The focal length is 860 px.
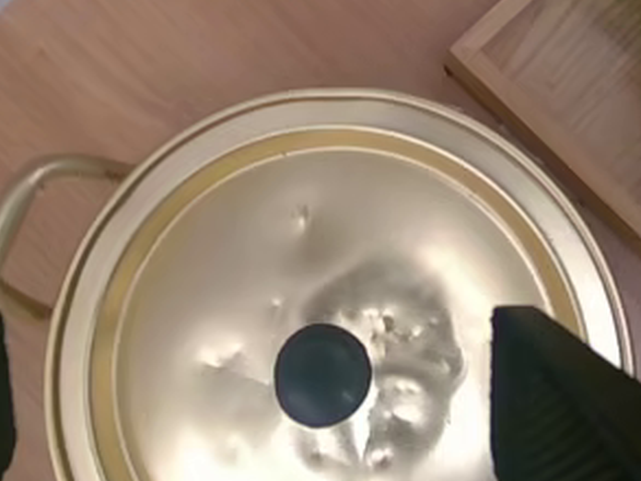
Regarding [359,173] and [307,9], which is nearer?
[359,173]

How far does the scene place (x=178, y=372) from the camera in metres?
0.261

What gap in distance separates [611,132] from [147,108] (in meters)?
0.180

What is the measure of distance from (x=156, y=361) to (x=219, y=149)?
0.066m

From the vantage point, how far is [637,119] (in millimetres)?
311

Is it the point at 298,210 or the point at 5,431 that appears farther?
the point at 298,210

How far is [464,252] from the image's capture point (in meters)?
0.253

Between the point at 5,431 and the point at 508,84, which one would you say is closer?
the point at 5,431

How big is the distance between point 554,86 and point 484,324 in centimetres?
11.2

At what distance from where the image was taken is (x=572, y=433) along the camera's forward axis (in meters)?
0.088

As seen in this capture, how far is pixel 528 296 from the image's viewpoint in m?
0.251

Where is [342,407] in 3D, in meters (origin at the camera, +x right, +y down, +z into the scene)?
(0.006, 0.043, 0.228)

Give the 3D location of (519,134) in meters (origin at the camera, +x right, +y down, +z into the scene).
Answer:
(0.074, -0.040, 0.313)

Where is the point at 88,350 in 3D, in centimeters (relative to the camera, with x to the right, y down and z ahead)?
(-7.0, 3.3, 26.3)

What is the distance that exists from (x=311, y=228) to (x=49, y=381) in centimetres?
9.1

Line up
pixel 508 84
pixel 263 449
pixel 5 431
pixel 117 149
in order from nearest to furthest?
pixel 5 431, pixel 263 449, pixel 508 84, pixel 117 149

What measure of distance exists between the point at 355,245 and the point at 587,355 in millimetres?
160

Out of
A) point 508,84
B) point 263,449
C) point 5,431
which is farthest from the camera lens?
point 508,84

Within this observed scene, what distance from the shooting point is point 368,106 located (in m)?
0.256

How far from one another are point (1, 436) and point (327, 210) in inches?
6.05

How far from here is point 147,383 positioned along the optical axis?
0.863 ft

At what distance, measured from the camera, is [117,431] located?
265mm

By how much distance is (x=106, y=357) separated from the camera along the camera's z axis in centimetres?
26.5
